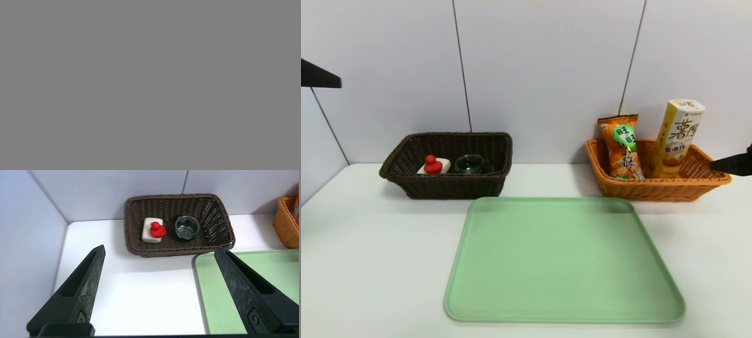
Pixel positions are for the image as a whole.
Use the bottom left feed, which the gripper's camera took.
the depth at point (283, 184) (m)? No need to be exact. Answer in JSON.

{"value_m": 0.46}

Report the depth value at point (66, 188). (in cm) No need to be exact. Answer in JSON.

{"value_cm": 43}

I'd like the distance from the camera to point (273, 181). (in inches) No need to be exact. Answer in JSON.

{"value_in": 18}

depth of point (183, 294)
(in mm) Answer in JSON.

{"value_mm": 434}

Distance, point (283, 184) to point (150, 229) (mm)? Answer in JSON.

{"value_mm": 432}

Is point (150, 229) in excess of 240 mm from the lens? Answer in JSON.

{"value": true}

